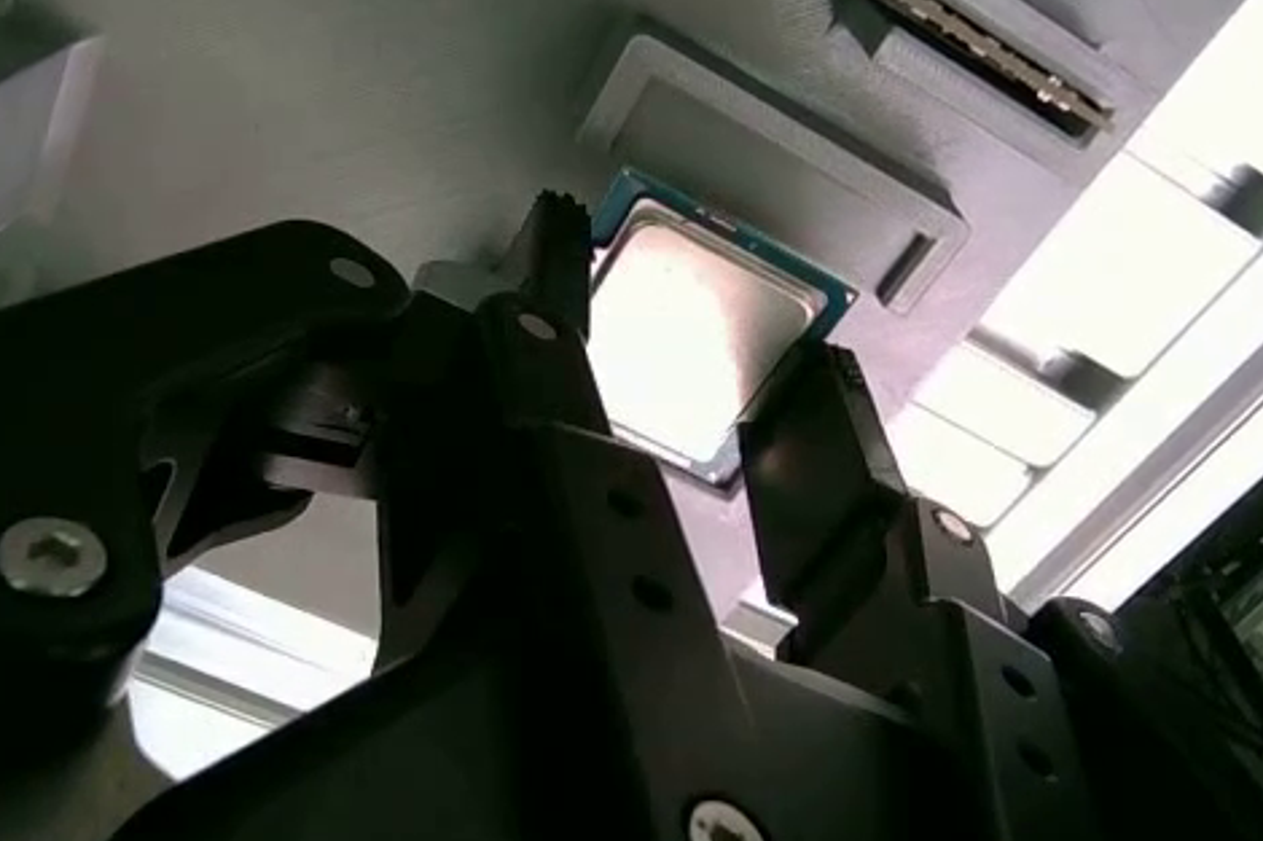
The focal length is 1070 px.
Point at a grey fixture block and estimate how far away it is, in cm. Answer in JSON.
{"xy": [675, 114], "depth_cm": 15.1}
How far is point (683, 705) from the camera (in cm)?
7.3
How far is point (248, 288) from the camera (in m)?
0.101
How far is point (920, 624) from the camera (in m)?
0.104
